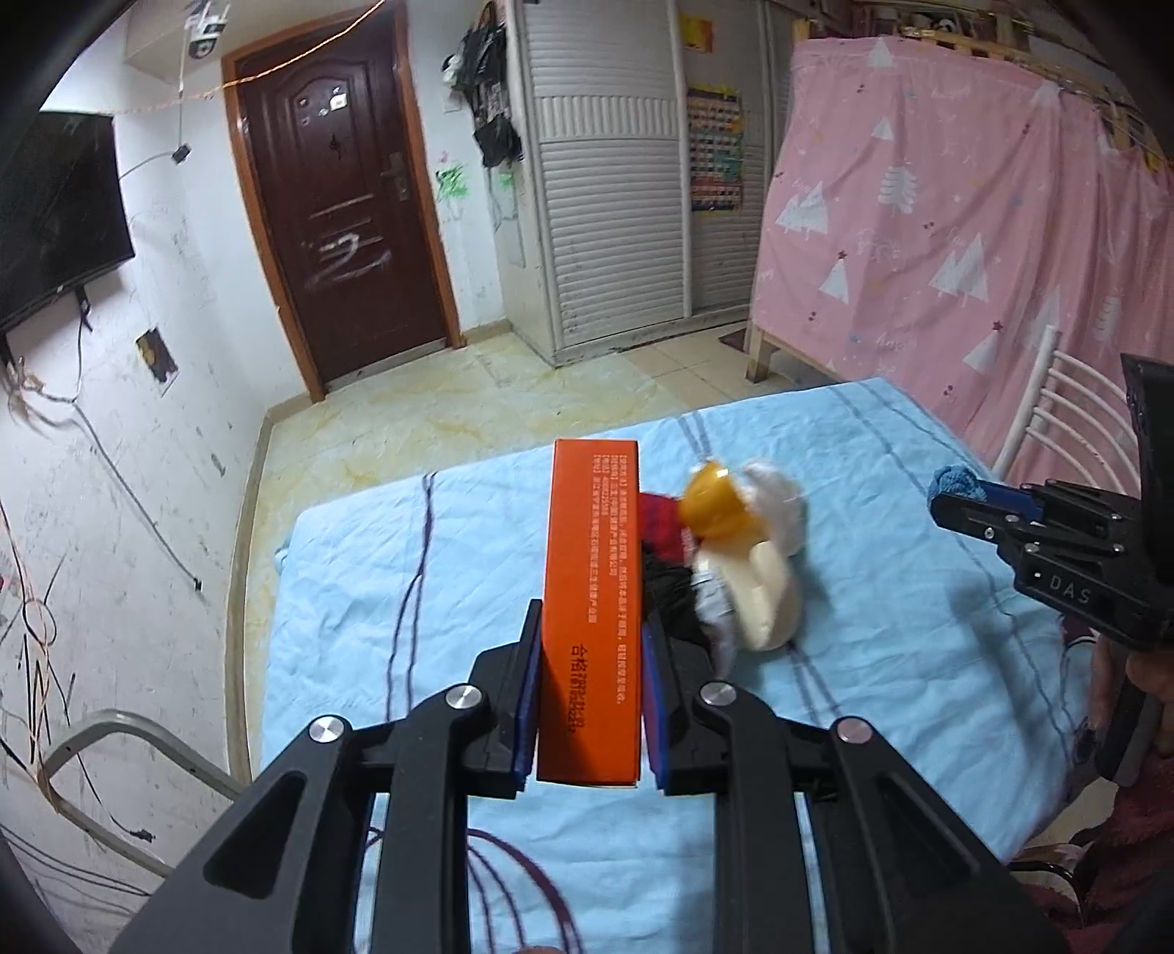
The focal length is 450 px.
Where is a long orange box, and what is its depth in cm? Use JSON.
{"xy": [588, 723], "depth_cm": 9.3}
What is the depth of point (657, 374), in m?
1.914
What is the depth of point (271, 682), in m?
0.208
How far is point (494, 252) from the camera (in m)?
2.079
